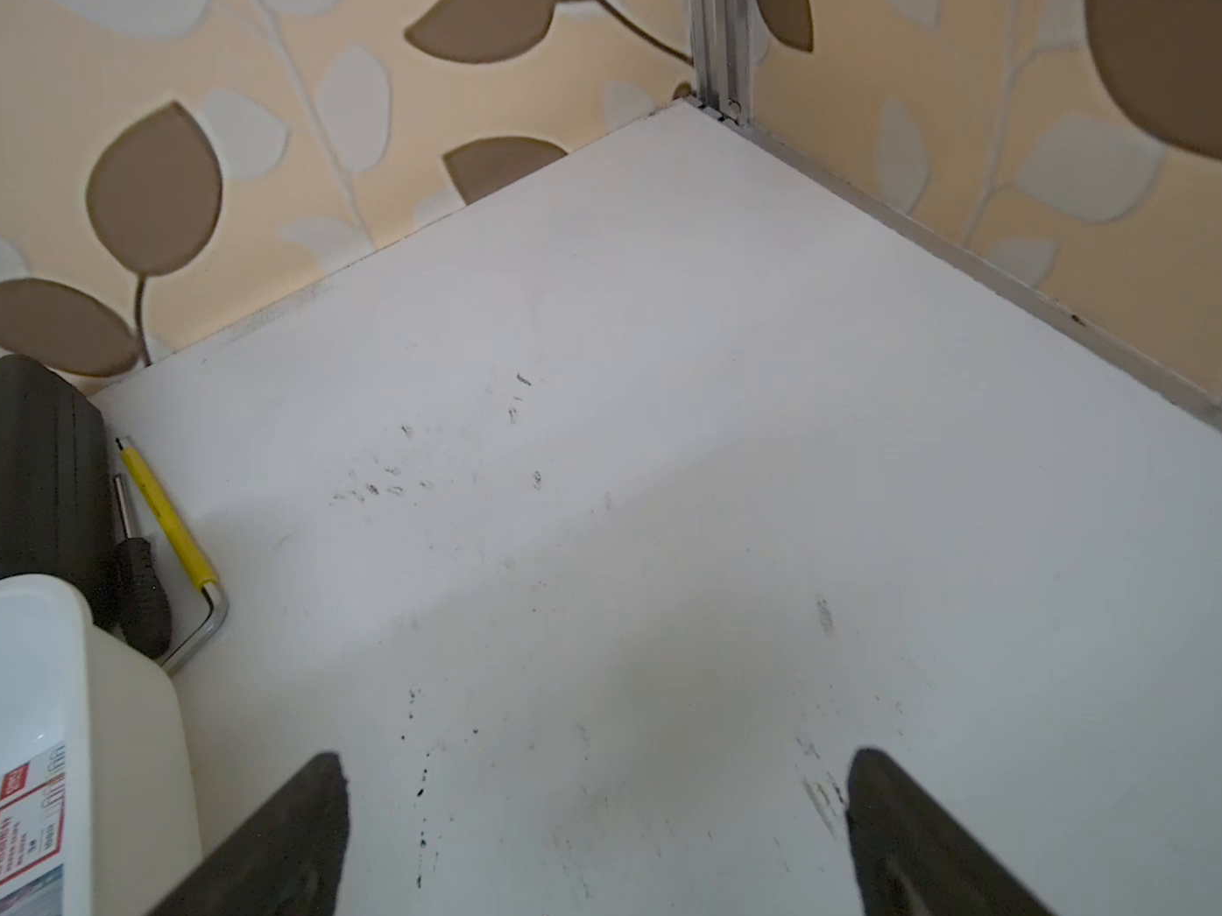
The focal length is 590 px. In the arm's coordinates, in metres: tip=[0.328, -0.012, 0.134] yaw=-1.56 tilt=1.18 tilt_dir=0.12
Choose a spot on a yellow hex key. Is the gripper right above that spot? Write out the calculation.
Yellow hex key: at (164, 509)
Going straight down, the gripper lands at: (686, 888)
Offset right in the picture ≈ -0.278 m
Offset up in the picture ≈ 0.168 m
Picture right, in the arm's axes = (cos(yaw), sin(yaw)) = (cos(-1.56), sin(-1.56)) = (0.011, -1.000)
Picture up, in the arm's axes = (-sin(yaw), cos(yaw)) = (1.000, 0.011)
Move = offset right × picture right + offset up × picture up = -0.278 × (0.011, -1.000) + 0.168 × (1.000, 0.011) = (0.165, 0.280) m
New position = tip + move = (0.328, -0.012) + (0.165, 0.280) = (0.493, 0.268) m
Distance to move = √(0.165² + 0.280²) = 0.325 m
Lined up (within 0.02 m)? 0.325 ≥ 0.02, so no
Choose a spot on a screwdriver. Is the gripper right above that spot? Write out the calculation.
Screwdriver: at (139, 587)
Going straight down, the gripper lands at: (686, 888)
Offset right in the picture ≈ -0.260 m
Offset up in the picture ≈ 0.118 m
Picture right, in the arm's axes = (cos(yaw), sin(yaw)) = (cos(-1.56), sin(-1.56)) = (0.011, -1.000)
Picture up, in the arm's axes = (-sin(yaw), cos(yaw)) = (1.000, 0.011)
Move = offset right × picture right + offset up × picture up = -0.260 × (0.011, -1.000) + 0.118 × (1.000, 0.011) = (0.115, 0.261) m
New position = tip + move = (0.328, -0.012) + (0.115, 0.261) = (0.443, 0.249) m
Distance to move = √(0.115² + 0.261²) = 0.285 m
Lined up (within 0.02 m)? 0.285 ≥ 0.02, so no
